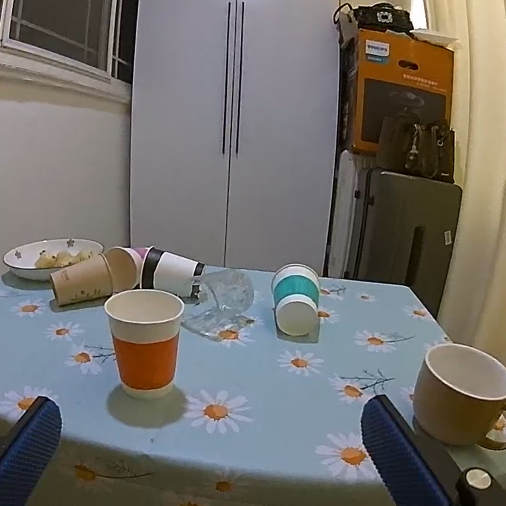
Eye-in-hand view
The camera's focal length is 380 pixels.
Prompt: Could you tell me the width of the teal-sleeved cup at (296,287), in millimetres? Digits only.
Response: 60

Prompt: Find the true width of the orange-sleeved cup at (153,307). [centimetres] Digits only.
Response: 5.9

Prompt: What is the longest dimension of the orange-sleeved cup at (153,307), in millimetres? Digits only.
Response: 107

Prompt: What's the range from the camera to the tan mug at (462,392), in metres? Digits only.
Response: 0.252

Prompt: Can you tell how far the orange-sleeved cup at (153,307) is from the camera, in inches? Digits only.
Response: 14.5

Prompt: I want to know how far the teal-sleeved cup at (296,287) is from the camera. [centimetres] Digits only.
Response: 49.4

